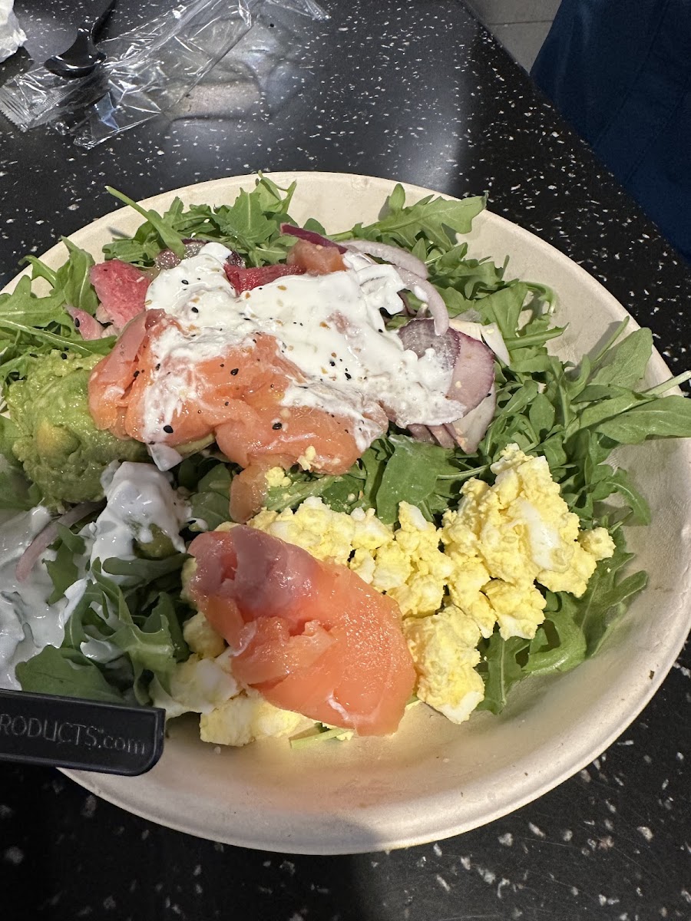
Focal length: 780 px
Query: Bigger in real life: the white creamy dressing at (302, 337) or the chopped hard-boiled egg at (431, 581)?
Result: the chopped hard-boiled egg
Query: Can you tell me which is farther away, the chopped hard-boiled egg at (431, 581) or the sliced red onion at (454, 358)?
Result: the sliced red onion
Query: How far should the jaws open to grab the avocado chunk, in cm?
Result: 4.2 cm
